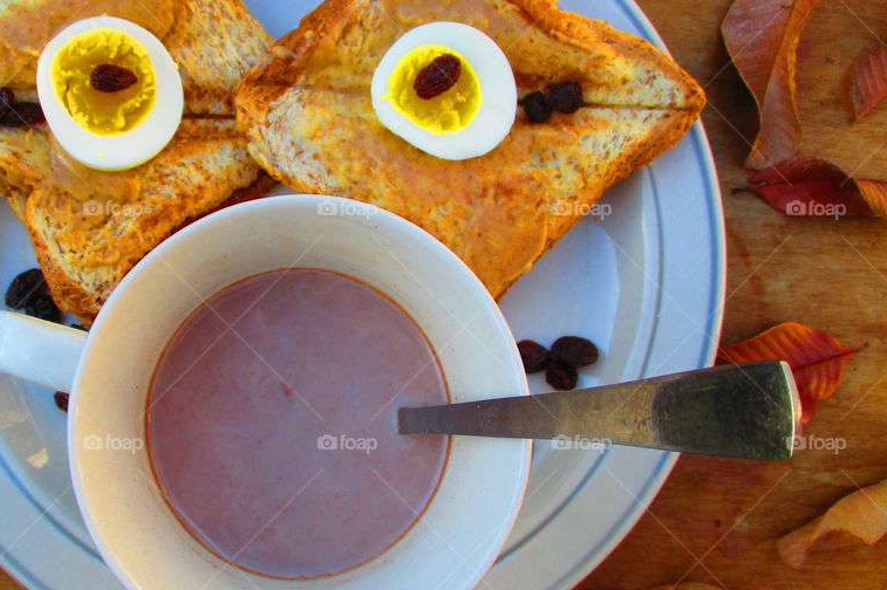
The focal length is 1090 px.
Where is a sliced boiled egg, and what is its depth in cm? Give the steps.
Pixel: (109, 93)
Edges: (70, 25), (148, 159)
Size in the image = √((148 - 70)² + (159 - 25)²) = 155 px
Actual size ≈ 4.0 cm
Distance from the camera = focal length · actual size / size in the image = 1090 · 4.0 / 155 = 28.1 cm
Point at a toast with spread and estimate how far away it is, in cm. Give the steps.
Pixel: (541, 55)
Edges: (264, 59), (679, 136)
Size in the image = √((679 - 264)² + (136 - 59)²) = 422 px
Actual size ≈ 11.1 cm
Distance from the camera = focal length · actual size / size in the image = 1090 · 11.1 / 422 = 28.7 cm
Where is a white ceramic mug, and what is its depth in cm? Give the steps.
Pixel: (131, 481)
Edges: (0, 313), (488, 566)
Size in the image = √((488 - 0)² + (566 - 313)²) = 550 px
Actual size ≈ 11.5 cm
Distance from the camera = focal length · actual size / size in the image = 1090 · 11.5 / 550 = 22.8 cm
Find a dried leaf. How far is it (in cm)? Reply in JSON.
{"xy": [778, 33], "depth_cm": 31.1}
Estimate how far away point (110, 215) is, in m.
0.289
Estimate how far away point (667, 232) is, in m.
0.294
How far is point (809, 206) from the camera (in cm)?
31.5
